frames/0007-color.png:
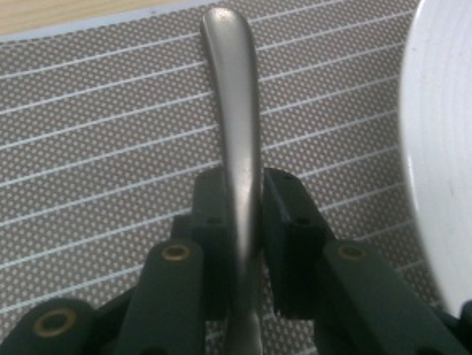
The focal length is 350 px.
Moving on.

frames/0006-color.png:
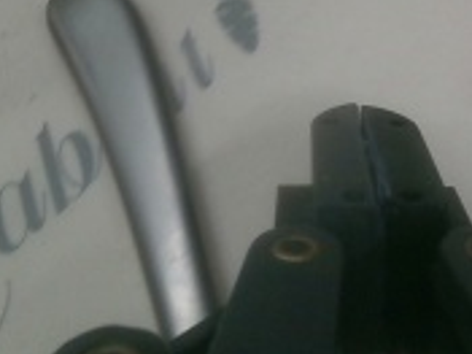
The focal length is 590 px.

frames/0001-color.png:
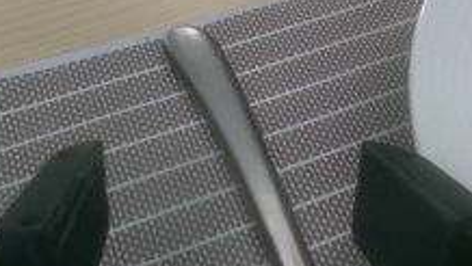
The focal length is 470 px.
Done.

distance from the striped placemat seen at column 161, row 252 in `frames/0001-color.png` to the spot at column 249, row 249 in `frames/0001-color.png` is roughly 0.026 m
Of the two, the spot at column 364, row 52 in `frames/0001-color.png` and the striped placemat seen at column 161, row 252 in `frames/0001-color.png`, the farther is the spot at column 364, row 52 in `frames/0001-color.png`.
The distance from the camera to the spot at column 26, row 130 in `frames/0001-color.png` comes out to 0.145 m.
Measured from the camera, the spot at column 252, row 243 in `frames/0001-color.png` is 0.137 m away.
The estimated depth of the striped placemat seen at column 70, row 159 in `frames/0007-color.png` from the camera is 0.110 m.
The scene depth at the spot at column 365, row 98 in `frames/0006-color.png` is 0.120 m.
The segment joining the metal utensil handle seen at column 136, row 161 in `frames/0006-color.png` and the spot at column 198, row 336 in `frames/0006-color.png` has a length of 0.058 m.
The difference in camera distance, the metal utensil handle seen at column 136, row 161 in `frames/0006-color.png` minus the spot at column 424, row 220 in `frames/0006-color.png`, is 0.044 m.
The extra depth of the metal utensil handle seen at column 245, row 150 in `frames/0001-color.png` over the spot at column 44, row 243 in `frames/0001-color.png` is 0.078 m.
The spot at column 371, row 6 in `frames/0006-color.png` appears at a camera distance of 0.125 m.
